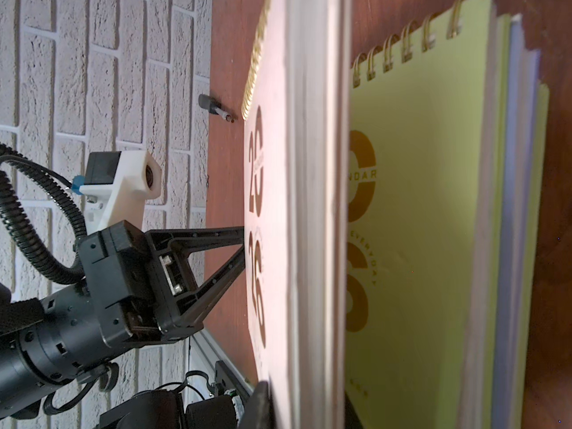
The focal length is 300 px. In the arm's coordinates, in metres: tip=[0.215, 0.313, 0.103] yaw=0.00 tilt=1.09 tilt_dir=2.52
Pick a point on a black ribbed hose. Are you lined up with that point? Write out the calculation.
Black ribbed hose: pixel (9, 204)
Spot straight below the gripper: (464, 349)
Offset right in the picture ≈ -0.135 m
Offset up in the picture ≈ 0.066 m
Picture right, in the arm's axes = (cos(yaw), sin(yaw)) = (cos(0.00), sin(0.00)) = (1.000, 0.000)
Picture up, in the arm's axes = (-sin(yaw), cos(yaw)) = (0.000, 1.000)
Move = offset right × picture right + offset up × picture up = -0.135 × (1.000, 0.000) + 0.066 × (0.000, 1.000) = (-0.135, 0.066) m
Goal = tip + move = (0.215, 0.313) + (-0.135, 0.066) = (0.080, 0.379) m
Distance to move = √((-0.135)² + 0.066²) = 0.150 m
Lined up (within 0.02 m)? 0.150 ≥ 0.02, so no
